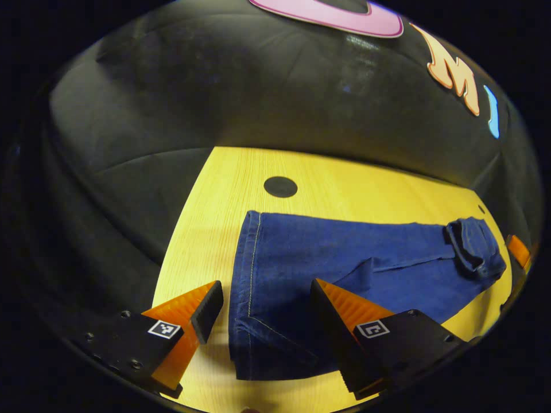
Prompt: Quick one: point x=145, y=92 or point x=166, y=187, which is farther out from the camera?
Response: As for point x=166, y=187 and point x=145, y=92, the farther away is point x=166, y=187.

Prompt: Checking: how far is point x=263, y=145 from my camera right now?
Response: The estimated depth of point x=263, y=145 from the camera is 36.3 cm.

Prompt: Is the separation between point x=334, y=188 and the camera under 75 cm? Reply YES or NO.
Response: YES

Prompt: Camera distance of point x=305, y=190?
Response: Measured from the camera, point x=305, y=190 is 28.9 cm away.

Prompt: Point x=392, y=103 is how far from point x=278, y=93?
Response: From point x=278, y=93 to point x=392, y=103 it is 21.9 cm.

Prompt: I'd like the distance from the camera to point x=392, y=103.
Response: Point x=392, y=103 appears at a camera distance of 24.6 cm.

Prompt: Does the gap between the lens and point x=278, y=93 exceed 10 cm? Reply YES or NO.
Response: YES

